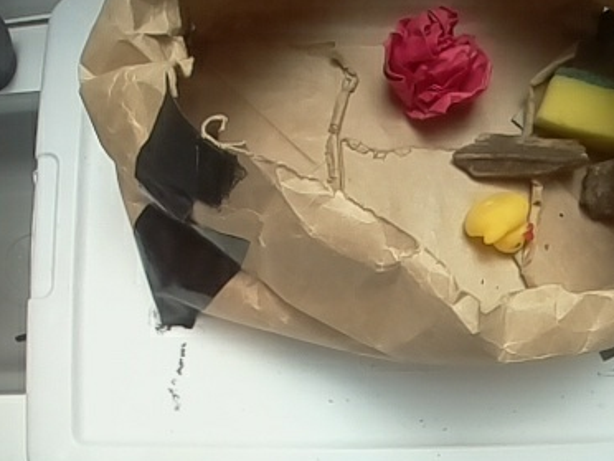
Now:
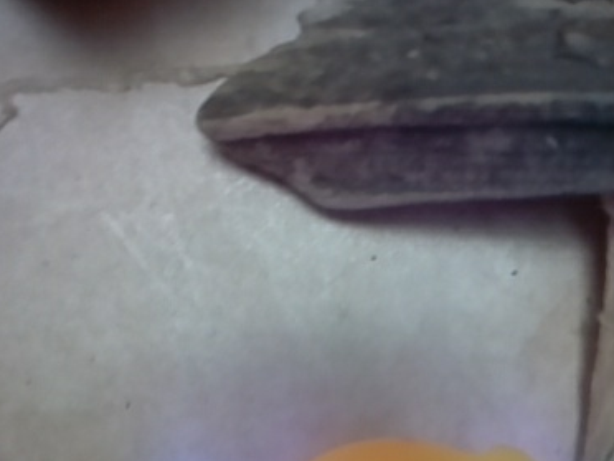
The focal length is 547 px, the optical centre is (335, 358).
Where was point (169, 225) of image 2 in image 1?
[440, 178]
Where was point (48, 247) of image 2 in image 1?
[415, 179]
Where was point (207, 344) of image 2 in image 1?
[445, 202]
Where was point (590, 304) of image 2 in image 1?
[529, 204]
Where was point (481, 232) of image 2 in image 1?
[506, 186]
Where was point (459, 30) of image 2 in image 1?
[504, 146]
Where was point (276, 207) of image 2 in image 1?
[463, 177]
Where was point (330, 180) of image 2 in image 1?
[476, 171]
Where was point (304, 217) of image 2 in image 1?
[469, 179]
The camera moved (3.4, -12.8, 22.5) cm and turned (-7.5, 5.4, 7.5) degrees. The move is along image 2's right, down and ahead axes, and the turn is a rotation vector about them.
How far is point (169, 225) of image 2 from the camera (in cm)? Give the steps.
Same point in image 1: (440, 178)
Lens distortion: small
With the camera's turn undone = (440, 178) rotated by (7.5, -5.4, -7.5) degrees = (362, 88)
Parallax in x = 362 − 169 = 193 px
Pixels from centre = 362 − 335 = 27 px
Depth = (focal length × move right − pixels from centre × move ahead) / parallax = (547 × 3.4 − 27 × 22.5) / 193 = (1859.8 − 607.5) / 193 = 1252.3 / 193 = 6.5 cm
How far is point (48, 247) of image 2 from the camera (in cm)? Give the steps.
Same point in image 1: (415, 179)
Lens distortion: too large to triangulate
Depth by eye ≈ 6.2 cm
